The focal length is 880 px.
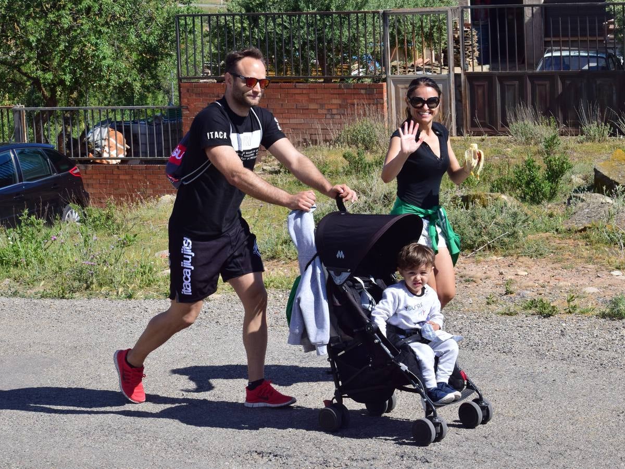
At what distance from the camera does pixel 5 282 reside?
9.31 meters

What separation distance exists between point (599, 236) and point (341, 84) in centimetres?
849

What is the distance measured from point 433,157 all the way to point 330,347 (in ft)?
4.77

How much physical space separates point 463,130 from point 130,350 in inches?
506

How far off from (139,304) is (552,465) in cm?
480

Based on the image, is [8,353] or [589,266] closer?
[8,353]

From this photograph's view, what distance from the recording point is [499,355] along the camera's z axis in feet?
20.3

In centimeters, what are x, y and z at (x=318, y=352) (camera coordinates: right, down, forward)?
(3, 64, 480)

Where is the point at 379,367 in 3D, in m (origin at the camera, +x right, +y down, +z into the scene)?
(0.36, 0.71, 4.71)

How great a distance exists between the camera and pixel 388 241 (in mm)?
5161

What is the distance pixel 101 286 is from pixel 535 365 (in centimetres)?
468

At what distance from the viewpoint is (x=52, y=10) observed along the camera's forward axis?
20.7 m

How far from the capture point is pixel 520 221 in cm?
981

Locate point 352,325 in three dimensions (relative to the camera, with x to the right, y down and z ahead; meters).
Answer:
(0.22, 0.50, 4.80)

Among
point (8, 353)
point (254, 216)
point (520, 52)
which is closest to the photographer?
point (8, 353)

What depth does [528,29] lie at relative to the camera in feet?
85.4

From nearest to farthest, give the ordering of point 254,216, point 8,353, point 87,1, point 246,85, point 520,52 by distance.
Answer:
point 246,85 < point 8,353 < point 254,216 < point 87,1 < point 520,52

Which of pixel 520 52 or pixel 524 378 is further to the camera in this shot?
pixel 520 52

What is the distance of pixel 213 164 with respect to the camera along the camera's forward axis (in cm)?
488

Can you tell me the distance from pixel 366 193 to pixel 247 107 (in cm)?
732

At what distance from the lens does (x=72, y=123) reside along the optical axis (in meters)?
20.8

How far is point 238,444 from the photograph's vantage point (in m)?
4.71

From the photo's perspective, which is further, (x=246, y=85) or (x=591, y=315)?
(x=591, y=315)
